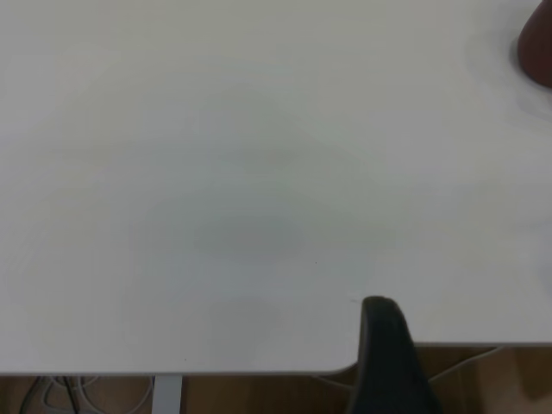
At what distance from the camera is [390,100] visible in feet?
1.913

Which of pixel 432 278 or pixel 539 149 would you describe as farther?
pixel 539 149

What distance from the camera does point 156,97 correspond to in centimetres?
57.7

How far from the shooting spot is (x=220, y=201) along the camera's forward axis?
52.4cm

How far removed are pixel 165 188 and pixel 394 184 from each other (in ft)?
0.758

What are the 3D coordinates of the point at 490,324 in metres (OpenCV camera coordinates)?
(0.186, 0.100, 0.475)

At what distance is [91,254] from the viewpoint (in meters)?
0.495

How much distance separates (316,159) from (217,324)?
0.197m

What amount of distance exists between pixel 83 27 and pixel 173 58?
11.6cm

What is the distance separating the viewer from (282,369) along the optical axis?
45.4 cm

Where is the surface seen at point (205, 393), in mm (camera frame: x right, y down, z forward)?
(-177, 421, 1238)

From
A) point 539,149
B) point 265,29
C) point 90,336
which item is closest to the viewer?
point 90,336

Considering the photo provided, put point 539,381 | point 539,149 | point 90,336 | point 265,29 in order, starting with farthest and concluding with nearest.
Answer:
point 539,381 > point 265,29 > point 539,149 > point 90,336

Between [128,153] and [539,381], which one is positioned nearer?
[128,153]

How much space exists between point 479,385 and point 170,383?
29.60 inches

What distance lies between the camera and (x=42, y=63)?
1.944 feet

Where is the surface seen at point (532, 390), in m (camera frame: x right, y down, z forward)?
(0.616, 0.436, 1.312)

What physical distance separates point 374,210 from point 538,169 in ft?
0.586

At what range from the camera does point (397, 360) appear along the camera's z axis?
3.65 inches

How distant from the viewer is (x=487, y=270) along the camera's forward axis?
0.498 m

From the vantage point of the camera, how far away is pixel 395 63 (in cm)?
60.6

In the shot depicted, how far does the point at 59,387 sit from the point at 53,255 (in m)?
0.983

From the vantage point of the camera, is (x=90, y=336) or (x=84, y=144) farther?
(x=84, y=144)
